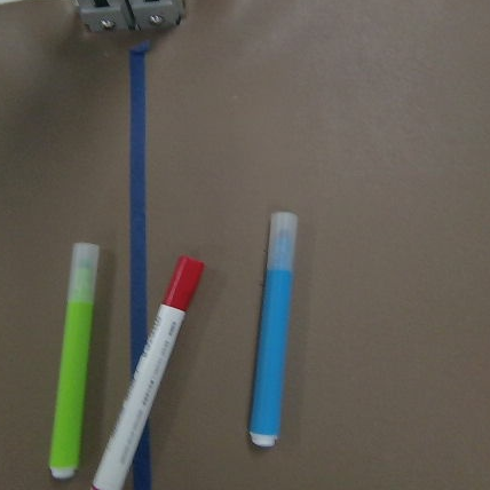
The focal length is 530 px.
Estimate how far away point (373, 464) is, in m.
0.287
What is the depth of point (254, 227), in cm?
32.7
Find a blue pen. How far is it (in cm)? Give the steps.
Position in the image: (265, 426)
Edges: (263, 445), (284, 212)
Size in the image = sqrt((284 - 263)^2 + (445 - 212)^2) = 234 px
Actual size: about 13.4 cm
Depth = focal length * actual size / size in the image = 530 * 13.4 / 234 = 30.4 cm
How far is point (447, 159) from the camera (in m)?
0.332
